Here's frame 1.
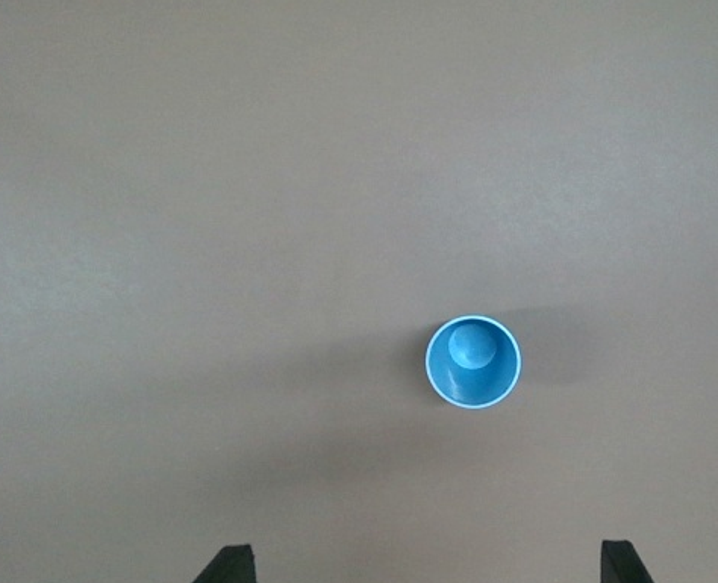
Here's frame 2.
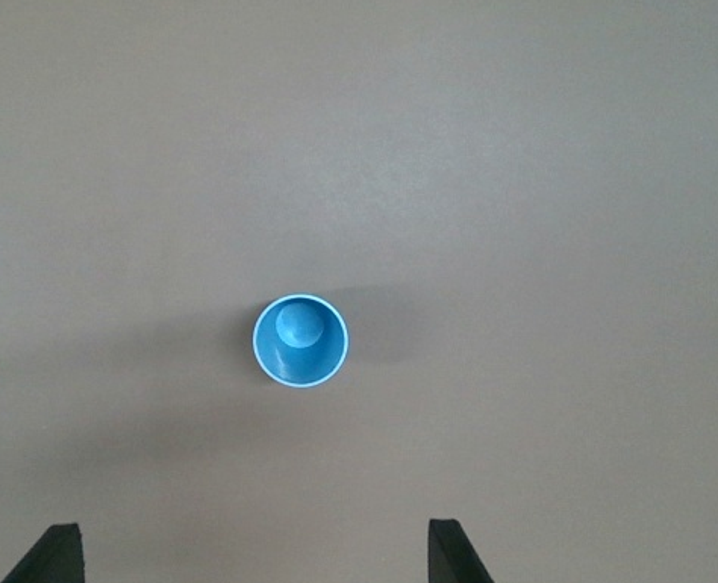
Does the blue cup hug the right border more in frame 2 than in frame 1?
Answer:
No
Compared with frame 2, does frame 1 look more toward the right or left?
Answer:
Left
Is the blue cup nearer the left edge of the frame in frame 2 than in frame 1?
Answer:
Yes
